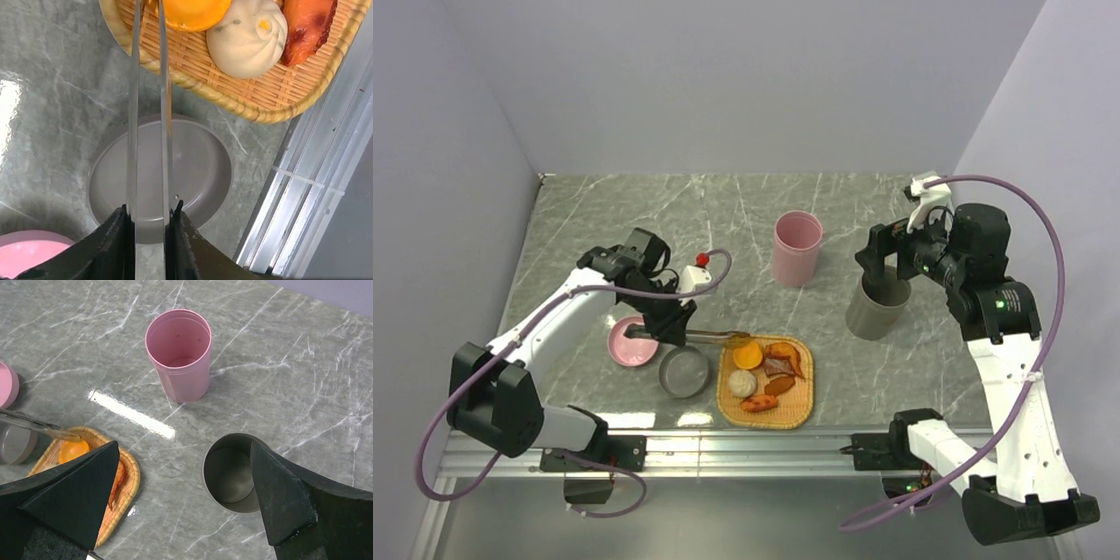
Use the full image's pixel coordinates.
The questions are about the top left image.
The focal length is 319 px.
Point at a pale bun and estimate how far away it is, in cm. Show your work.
Position in the image: (247, 30)
Opposite edges: (224, 18), (279, 59)
Size in pixels = sqrt((279 - 224)^2 + (59 - 18)^2) = 69 px
Actual size ≈ 4.8 cm
Distance = focal length * actual size / size in pixels = 319 * 4.8 / 69 = 22.2 cm
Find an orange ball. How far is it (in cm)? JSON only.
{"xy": [198, 1], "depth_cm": 20.0}
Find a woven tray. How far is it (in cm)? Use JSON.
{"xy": [247, 95], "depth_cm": 24.8}
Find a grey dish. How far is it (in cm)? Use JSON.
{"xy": [202, 172], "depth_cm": 27.0}
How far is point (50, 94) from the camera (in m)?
0.226
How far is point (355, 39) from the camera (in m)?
0.280
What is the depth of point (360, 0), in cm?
24.8
